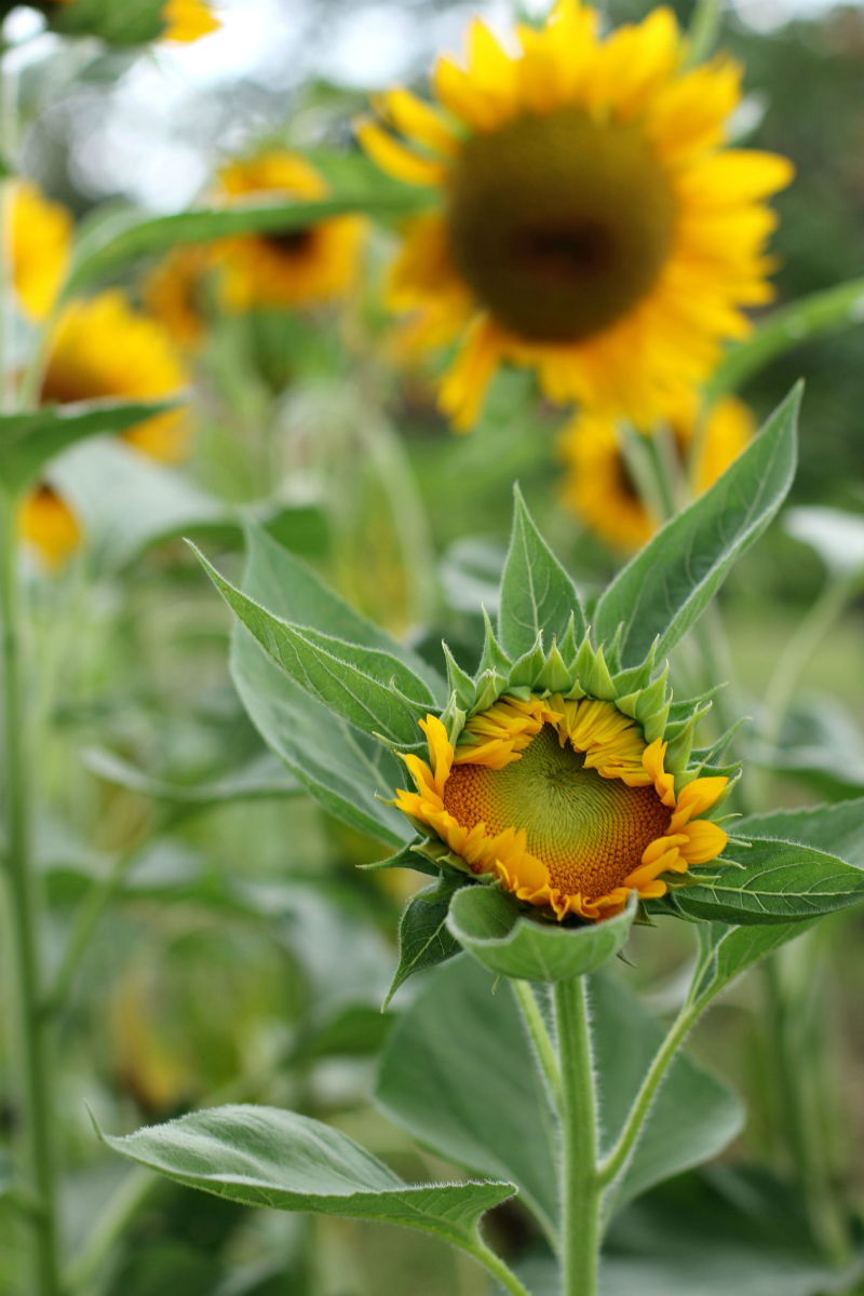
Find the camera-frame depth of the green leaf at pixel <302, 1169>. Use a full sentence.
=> The green leaf at pixel <302, 1169> sits 47.5 centimeters from the camera.
